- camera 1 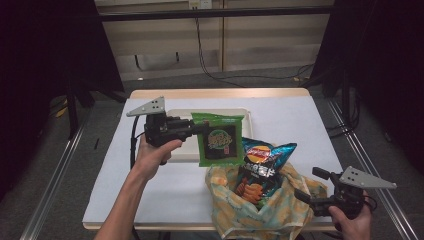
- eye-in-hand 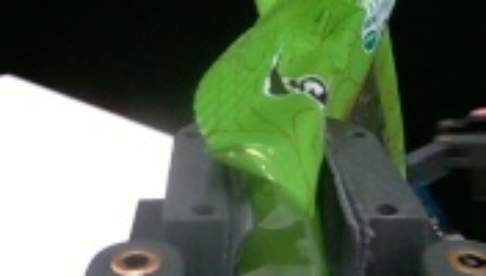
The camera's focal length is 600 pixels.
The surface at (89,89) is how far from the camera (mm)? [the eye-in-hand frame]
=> 1450 millimetres
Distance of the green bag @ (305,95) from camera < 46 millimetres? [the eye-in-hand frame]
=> Nope
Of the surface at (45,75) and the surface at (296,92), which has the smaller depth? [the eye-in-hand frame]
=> The surface at (296,92)
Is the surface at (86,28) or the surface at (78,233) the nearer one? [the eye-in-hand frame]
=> The surface at (78,233)
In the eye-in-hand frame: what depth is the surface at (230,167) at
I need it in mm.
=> 90 millimetres
